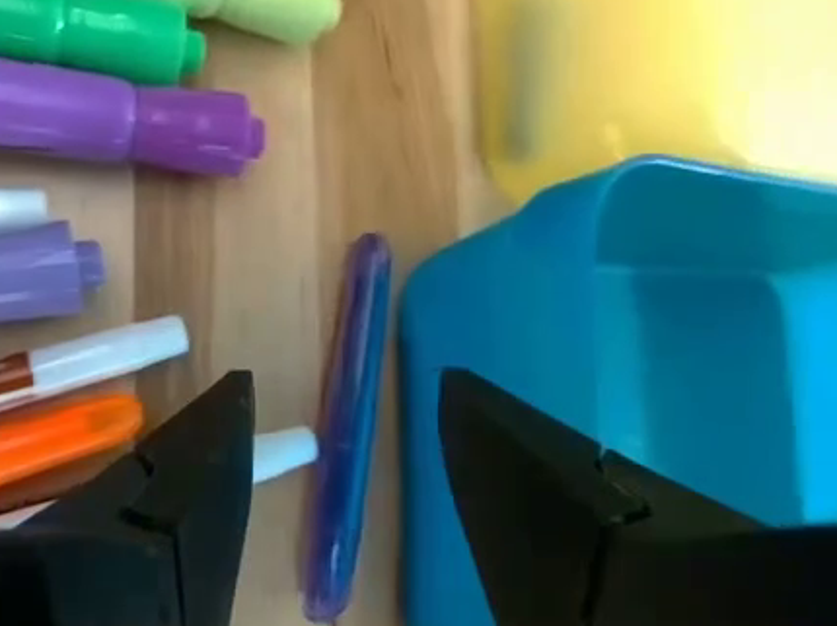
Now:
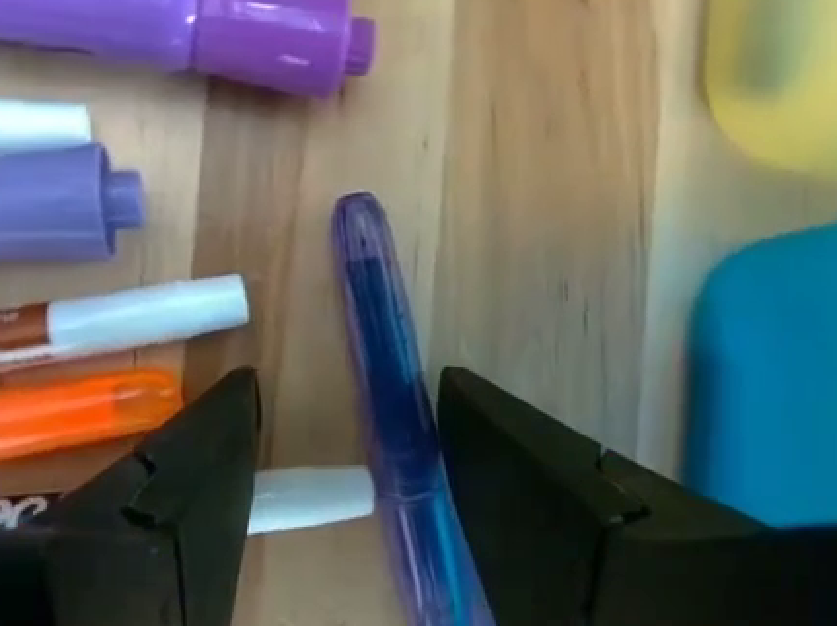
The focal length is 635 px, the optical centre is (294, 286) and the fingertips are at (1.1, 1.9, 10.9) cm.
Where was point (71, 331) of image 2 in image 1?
[50, 372]
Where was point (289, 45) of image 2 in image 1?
[206, 141]
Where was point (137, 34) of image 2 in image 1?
[88, 135]
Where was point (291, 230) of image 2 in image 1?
[209, 278]
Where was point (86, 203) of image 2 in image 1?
[66, 267]
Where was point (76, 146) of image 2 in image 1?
[49, 223]
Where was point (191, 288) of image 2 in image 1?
[143, 328]
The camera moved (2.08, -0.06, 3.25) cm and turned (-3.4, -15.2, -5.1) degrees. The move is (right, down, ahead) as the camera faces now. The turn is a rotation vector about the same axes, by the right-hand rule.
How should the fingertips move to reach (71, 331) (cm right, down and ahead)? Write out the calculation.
Same point in image 1: (50, 372)
Lens distortion: small
With the camera's turn undone = (50, 372) rotated by (3.4, 15.2, 5.1) degrees = (225, 316)
Parallax in x = 225 - 71 = 154 px
Pixels from centre = 225 - 294 = -69 px
Depth = (focal length * move right - pixels from centre * move ahead) / parallax = (635 * 2.08 - (-69) * 3.25) / 154 = (1320.8 - (-224.25)) / 154 = 1545.05 / 154 = 10.0 cm
Right of the camera = (x - centre x) * depth / focal length = (71 - 294) * 10.0 / 635 = -3.5 cm
Down from the camera = (y - centre y) * depth / focal length = (331 - 286) * 10.0 / 635 = 0.7 cm
Offset = (right, down, depth) - fingertips = (-3.5, 0.7, 10.0) - (1.1, 1.9, 10.9) = (-4.6, -1.2, -0.9) cm
Between the fingers? maybe
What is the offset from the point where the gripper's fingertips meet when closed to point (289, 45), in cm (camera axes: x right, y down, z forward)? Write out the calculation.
Same point in image 1: (206, 141)
Lens distortion: small
With the camera's turn undone = (206, 141) rotated by (3.4, 15.2, 5.1) degrees = (390, 101)
Parallax in x = 390 - 289 = 101 px
Pixels from centre = 390 - 294 = 96 px
Depth = (focal length * move right - pixels from centre * move ahead) / parallax = (635 * 2.08 - 96 * 3.25) / 101 = (1320.8 - 312) / 101 = 1008.8 / 101 = 10.0 cm
Right of the camera = (x - centre x) * depth / focal length = (289 - 294) * 10.0 / 635 = -0.1 cm
Down from the camera = (y - centre y) * depth / focal length = (45 - 286) * 10.0 / 635 = -3.8 cm
Offset = (right, down, depth) - fingertips = (-0.1, -3.8, 10.0) - (1.1, 1.9, 10.9) = (-1.2, -5.7, -0.9) cm
Between the fingers? no
